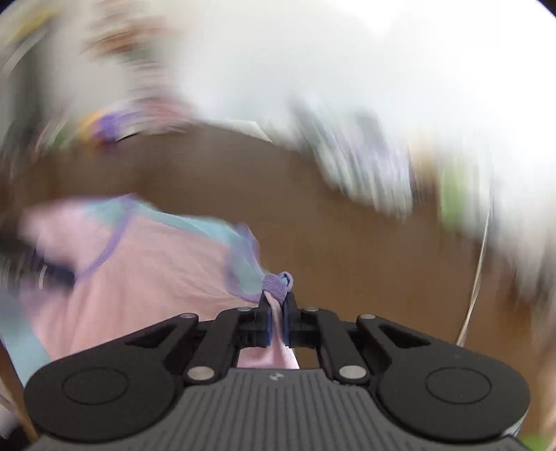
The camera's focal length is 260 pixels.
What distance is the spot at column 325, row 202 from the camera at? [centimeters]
40 centimeters.
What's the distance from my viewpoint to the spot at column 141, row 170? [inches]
18 inches.
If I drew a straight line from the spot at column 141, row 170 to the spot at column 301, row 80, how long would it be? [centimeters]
51 centimeters.
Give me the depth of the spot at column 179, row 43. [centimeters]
76 centimeters.
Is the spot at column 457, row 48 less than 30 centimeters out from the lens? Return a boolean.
False
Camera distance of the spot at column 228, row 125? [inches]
30 inches.
